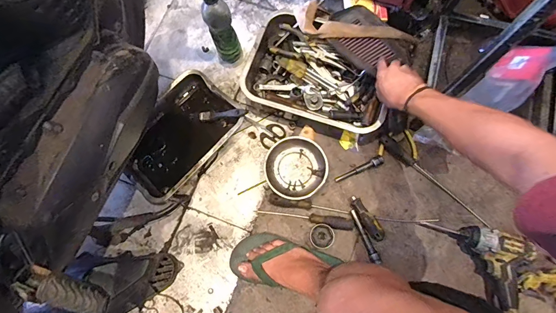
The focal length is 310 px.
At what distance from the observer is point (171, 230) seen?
763 mm

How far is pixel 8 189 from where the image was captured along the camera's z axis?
40.4cm

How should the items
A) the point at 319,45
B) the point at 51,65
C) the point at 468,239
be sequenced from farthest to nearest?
the point at 319,45
the point at 468,239
the point at 51,65

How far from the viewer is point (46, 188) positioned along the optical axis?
43.2 cm

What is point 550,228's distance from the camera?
293 mm

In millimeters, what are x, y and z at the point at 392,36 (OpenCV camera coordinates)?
(273, -286, 744)

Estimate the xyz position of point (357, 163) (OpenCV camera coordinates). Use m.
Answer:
(0.192, 0.018, 0.756)

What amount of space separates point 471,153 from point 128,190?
2.445 feet

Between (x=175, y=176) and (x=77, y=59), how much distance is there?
389mm

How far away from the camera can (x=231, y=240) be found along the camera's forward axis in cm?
74.7

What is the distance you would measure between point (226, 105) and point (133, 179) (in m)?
0.293

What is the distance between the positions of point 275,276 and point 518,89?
649 millimetres

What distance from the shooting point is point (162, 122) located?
81.0cm

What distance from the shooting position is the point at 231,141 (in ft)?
2.620

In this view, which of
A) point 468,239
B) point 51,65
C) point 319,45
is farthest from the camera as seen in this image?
point 319,45

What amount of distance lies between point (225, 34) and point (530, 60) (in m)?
0.721

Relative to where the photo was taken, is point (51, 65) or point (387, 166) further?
point (387, 166)

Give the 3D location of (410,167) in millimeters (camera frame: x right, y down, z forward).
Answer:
(317, 26, 749)

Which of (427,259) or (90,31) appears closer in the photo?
(90,31)

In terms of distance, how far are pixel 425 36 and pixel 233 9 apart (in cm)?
53.0

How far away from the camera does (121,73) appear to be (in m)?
0.500

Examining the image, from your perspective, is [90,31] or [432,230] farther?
[432,230]

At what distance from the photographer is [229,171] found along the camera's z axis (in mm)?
789
